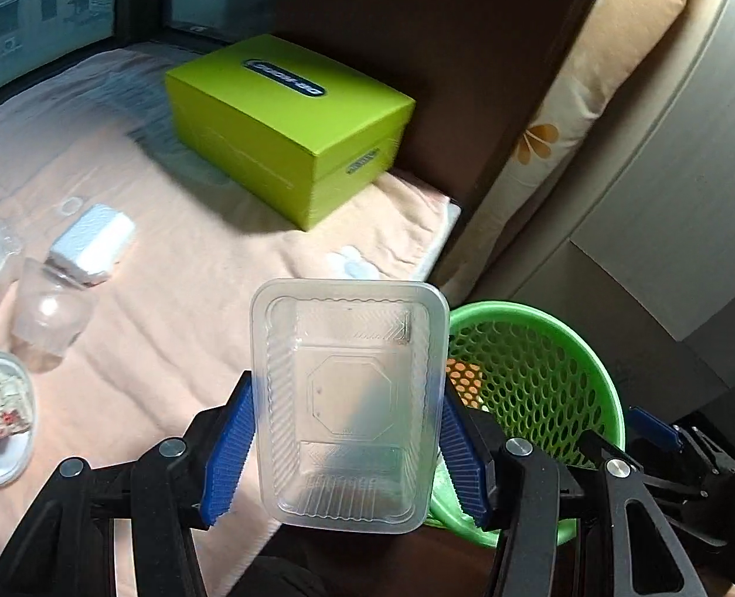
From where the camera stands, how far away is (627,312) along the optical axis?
598mm

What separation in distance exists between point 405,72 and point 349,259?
20.4cm

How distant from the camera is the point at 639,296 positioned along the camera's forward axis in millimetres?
561

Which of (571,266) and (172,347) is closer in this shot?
(172,347)

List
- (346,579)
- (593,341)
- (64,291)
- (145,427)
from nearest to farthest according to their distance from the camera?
(145,427), (64,291), (346,579), (593,341)

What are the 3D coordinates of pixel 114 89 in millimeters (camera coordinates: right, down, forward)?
(-370, -310, 370)

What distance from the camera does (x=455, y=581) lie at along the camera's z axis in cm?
64.3

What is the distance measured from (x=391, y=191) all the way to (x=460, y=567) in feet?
2.748

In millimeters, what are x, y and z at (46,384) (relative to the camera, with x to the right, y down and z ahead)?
(-213, 61, 165)

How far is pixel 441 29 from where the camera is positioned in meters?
0.266

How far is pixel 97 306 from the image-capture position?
209mm

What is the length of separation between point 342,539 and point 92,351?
67.8 cm

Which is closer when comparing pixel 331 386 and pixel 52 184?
pixel 331 386

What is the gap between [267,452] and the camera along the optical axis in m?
0.116

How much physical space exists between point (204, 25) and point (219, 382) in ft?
3.165

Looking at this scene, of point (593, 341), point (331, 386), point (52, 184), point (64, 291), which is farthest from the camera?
point (593, 341)

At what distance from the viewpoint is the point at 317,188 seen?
26.4 centimetres

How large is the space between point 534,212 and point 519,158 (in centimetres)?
26.6

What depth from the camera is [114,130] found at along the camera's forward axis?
318mm

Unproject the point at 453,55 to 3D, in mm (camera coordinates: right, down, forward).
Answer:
(87, -229, 280)

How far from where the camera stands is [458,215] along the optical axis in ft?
1.289

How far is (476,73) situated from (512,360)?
339 mm

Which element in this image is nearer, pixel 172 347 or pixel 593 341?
pixel 172 347
